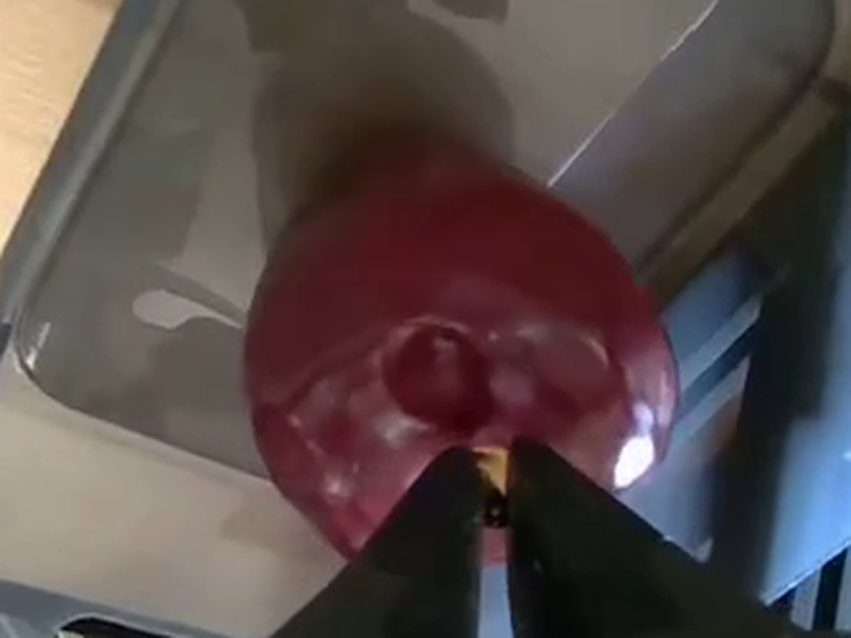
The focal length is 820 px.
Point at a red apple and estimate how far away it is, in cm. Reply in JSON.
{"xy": [448, 362], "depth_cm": 11.8}
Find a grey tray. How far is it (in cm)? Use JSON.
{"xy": [128, 209], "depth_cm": 18.4}
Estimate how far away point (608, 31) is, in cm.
17.1
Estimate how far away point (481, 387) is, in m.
0.118
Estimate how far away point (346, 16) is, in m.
0.163
